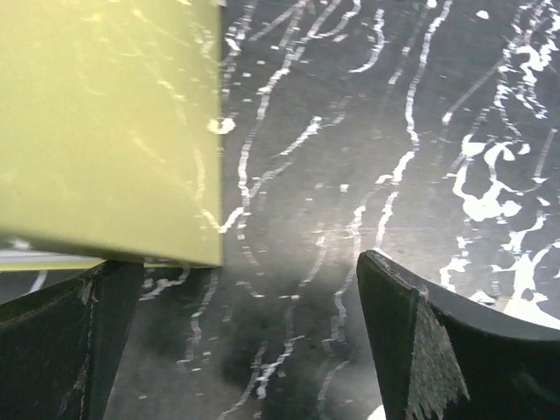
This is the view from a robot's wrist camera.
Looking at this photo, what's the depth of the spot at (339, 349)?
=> 17.8 cm
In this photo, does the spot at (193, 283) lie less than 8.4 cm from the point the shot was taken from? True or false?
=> false
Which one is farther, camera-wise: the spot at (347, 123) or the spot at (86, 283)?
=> the spot at (347, 123)
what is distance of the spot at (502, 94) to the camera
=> 19.4 cm
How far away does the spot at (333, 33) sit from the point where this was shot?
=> 20.8 cm
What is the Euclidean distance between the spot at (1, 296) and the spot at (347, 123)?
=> 20.5 cm
